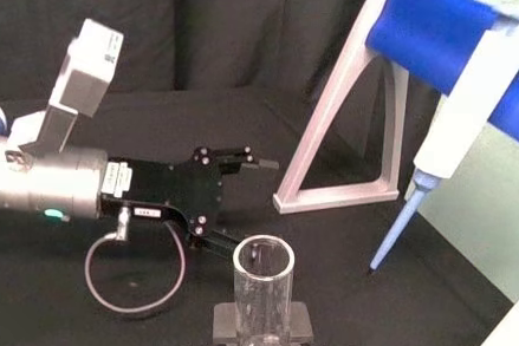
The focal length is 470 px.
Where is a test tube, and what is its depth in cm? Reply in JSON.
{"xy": [264, 258], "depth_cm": 14.0}
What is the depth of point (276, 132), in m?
0.715
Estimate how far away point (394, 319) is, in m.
0.438
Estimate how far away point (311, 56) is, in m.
0.826
